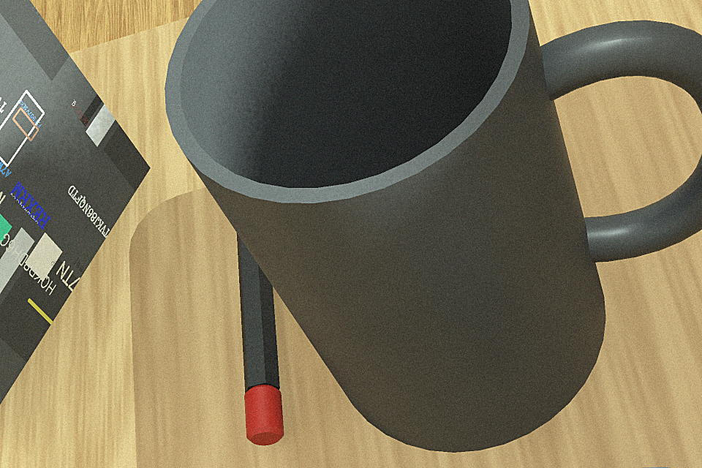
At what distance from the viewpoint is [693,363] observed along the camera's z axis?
0.277 metres

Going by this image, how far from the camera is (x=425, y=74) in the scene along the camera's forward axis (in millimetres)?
271

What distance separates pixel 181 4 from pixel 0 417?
1.394 metres

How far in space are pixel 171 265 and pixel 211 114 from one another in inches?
4.10

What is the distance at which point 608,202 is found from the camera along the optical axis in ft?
1.006

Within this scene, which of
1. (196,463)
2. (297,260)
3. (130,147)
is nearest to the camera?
(297,260)

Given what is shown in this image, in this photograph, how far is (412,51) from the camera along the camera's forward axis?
26.5 centimetres

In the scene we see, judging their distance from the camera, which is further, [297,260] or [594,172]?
[594,172]

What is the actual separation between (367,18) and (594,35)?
0.180 ft

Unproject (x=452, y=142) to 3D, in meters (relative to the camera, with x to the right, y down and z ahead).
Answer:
(0.016, -0.015, 0.200)

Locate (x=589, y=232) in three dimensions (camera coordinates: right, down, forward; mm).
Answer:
(51, 0, 268)

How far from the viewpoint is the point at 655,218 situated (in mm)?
265

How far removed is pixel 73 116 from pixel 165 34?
0.072 meters

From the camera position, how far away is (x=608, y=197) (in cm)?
30.7

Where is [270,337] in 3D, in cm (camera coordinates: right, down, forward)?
(-2.0, 2.5, 30.7)

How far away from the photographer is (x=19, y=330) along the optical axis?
12.85 inches

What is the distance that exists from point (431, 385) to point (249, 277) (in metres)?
0.077

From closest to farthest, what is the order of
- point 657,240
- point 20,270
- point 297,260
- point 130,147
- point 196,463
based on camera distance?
point 297,260, point 657,240, point 196,463, point 20,270, point 130,147

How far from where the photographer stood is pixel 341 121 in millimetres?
277

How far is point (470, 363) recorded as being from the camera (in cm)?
24.9

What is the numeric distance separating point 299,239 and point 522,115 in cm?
4.3

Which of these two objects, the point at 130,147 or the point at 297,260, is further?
the point at 130,147
